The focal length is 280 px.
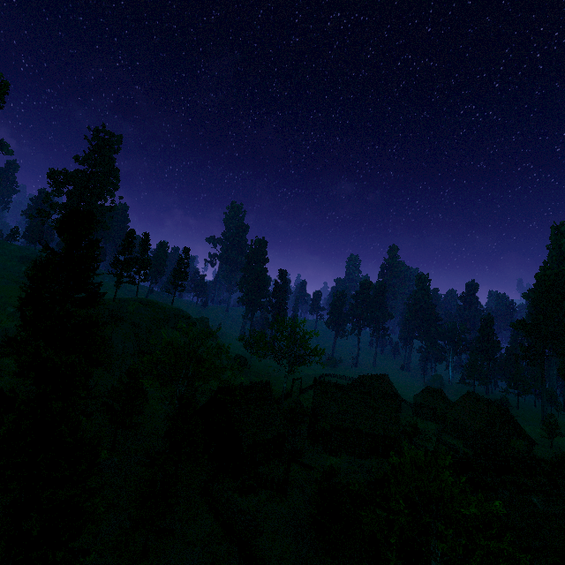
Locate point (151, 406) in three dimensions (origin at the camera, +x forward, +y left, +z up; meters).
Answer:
(42.78, 19.85, -18.78)

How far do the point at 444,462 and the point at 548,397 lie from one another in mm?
81146

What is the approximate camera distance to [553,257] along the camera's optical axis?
79688 millimetres

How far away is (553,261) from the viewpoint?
3132 inches

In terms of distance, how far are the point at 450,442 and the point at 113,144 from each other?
9822 cm

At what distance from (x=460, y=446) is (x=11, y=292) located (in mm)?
88802

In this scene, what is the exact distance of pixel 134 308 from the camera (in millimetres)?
63688

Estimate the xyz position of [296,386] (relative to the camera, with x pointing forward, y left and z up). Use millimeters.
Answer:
(68250, -3306, -25061)

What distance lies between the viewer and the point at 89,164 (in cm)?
7244

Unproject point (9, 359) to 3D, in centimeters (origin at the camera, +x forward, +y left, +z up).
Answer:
(4091, 3956, -1119)

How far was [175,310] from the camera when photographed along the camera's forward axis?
70.8 meters

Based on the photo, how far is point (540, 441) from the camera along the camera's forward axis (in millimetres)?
55625

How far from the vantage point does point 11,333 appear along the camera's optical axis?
47188 mm

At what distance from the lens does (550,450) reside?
168 feet

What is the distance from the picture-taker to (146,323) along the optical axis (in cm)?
6125

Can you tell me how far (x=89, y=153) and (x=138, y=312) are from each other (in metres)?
41.2
